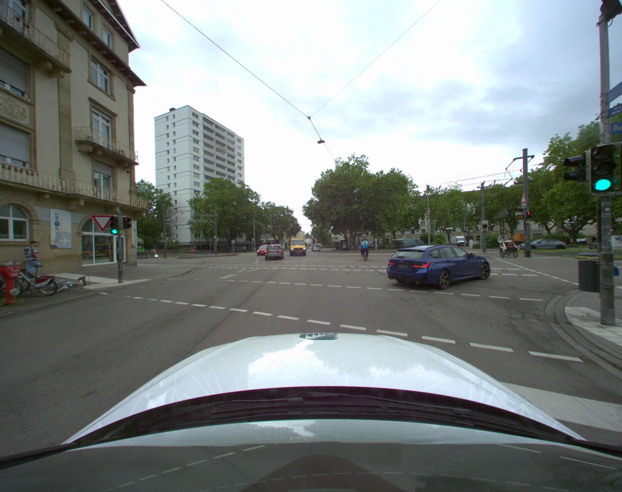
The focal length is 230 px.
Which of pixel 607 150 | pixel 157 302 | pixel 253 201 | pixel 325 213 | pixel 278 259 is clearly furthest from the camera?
pixel 253 201

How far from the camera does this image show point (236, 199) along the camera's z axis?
2573 inches

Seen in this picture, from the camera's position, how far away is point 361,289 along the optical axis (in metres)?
7.86

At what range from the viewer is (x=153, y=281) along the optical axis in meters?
11.5

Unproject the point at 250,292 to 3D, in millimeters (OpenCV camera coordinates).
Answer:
(-2183, 1570, 7782)

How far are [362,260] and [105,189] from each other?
2054cm

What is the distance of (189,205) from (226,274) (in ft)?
213

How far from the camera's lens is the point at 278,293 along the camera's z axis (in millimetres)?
7375

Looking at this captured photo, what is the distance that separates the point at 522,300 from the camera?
6196mm

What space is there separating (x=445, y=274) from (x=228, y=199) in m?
61.1

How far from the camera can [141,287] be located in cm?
951

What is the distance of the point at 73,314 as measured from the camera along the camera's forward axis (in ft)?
19.2

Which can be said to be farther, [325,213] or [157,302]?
[325,213]

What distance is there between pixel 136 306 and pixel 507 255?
23570 mm

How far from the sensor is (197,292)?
317 inches

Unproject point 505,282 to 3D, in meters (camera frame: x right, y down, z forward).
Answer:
(6.86, 1.36, 8.40)

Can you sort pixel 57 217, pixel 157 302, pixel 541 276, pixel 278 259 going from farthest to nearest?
pixel 278 259 > pixel 57 217 > pixel 541 276 > pixel 157 302

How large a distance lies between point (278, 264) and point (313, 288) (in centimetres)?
1035

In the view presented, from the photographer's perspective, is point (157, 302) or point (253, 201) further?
point (253, 201)

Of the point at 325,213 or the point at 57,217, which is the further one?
the point at 325,213

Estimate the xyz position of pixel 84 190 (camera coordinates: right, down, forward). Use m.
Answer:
(-14.94, -3.45, 15.04)

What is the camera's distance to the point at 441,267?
7.59 m

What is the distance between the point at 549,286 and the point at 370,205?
4569cm
